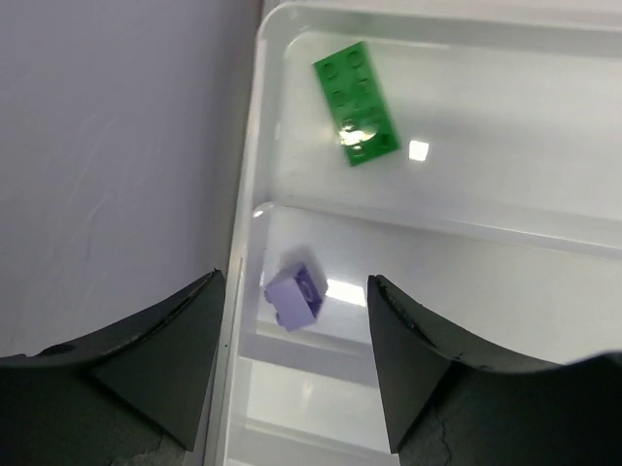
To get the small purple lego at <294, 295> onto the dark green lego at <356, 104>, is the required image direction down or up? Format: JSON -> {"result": "up"}
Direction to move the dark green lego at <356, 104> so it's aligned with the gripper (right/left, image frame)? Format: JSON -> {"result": "left"}
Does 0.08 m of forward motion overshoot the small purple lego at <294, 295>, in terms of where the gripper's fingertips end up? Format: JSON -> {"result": true}
